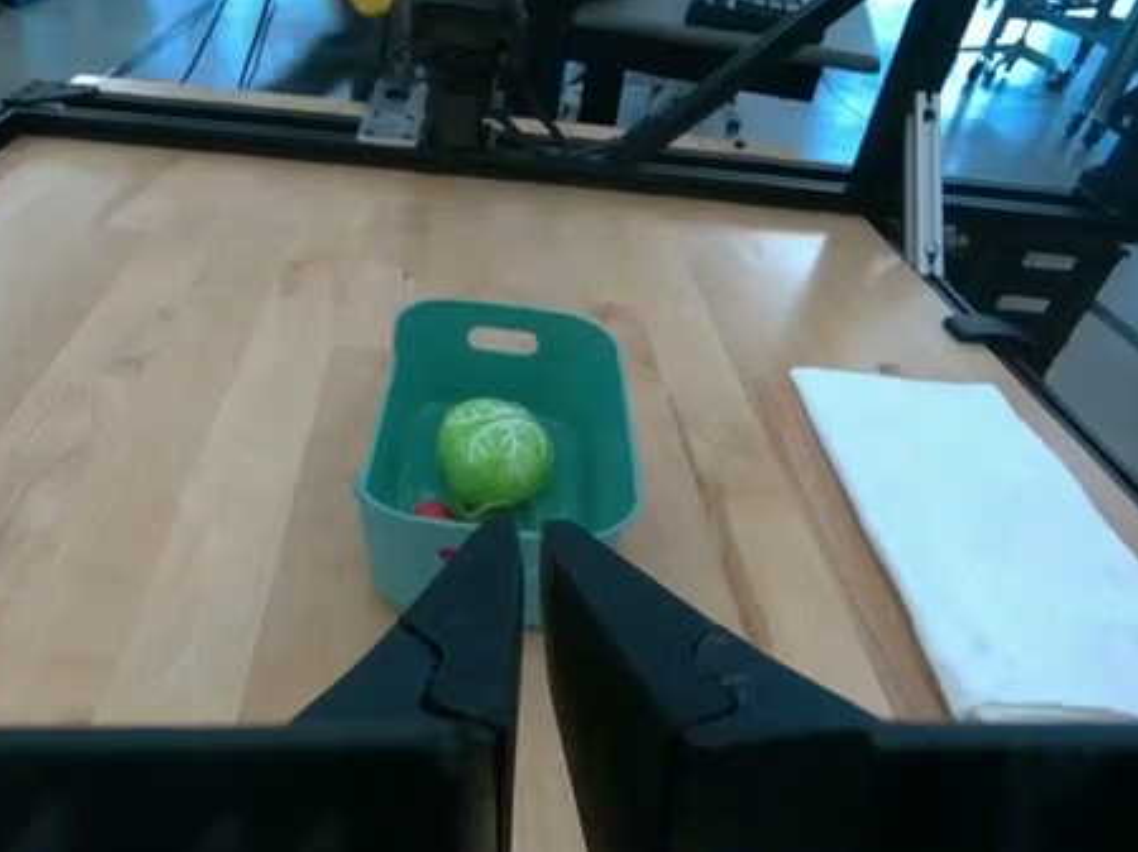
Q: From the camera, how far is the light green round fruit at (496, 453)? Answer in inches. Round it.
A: Around 13 inches
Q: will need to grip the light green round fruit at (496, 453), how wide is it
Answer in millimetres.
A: Around 44 millimetres
